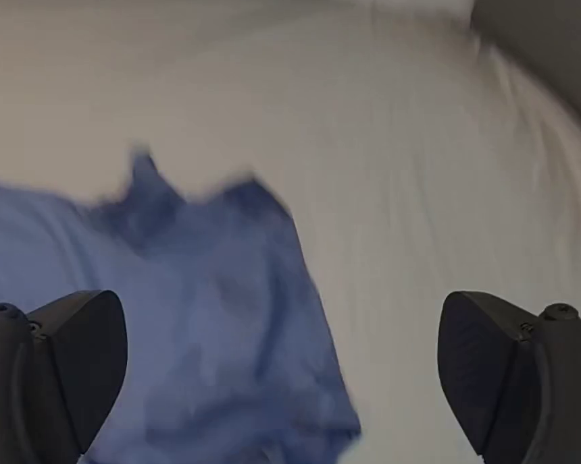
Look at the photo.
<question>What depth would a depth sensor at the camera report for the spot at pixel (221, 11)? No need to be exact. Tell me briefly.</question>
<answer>Along the camera's viewing axis, the spot at pixel (221, 11) is 0.81 m out.</answer>
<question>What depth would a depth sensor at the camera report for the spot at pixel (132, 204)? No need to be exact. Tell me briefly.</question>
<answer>Along the camera's viewing axis, the spot at pixel (132, 204) is 0.36 m out.</answer>
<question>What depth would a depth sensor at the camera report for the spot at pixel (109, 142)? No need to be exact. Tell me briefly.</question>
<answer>Along the camera's viewing axis, the spot at pixel (109, 142) is 0.47 m out.</answer>
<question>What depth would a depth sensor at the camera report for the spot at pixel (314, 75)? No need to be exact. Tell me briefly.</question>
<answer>Along the camera's viewing axis, the spot at pixel (314, 75) is 0.67 m out.</answer>
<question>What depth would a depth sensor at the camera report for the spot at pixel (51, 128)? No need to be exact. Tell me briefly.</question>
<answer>Along the camera's viewing axis, the spot at pixel (51, 128) is 0.47 m out.</answer>
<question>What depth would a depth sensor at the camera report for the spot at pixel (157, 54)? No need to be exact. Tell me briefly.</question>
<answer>Along the camera's viewing axis, the spot at pixel (157, 54) is 0.64 m out.</answer>
